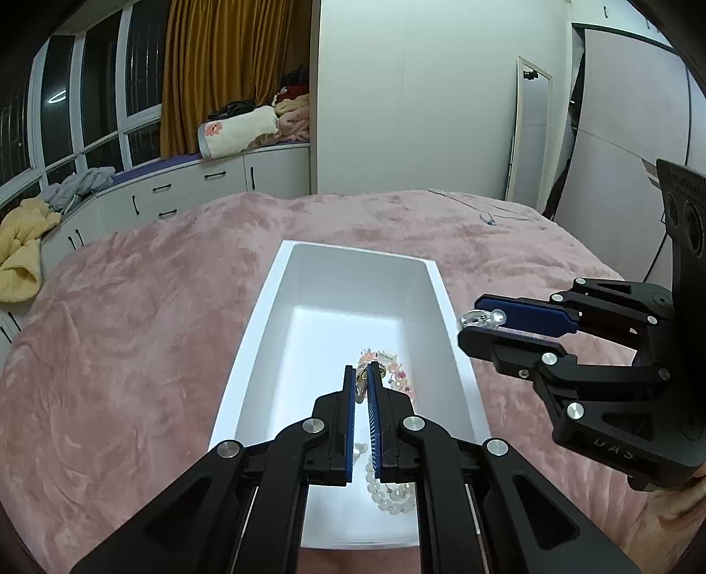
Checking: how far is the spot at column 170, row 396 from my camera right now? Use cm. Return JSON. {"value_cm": 22.5}
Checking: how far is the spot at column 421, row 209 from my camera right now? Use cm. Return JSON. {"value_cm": 67.6}
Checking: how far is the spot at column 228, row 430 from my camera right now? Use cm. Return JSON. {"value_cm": 13.7}
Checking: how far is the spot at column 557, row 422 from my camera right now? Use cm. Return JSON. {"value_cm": 7.2}
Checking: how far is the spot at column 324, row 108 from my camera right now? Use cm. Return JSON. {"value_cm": 93.7}
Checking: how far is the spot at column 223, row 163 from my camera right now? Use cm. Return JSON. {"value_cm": 122.7}
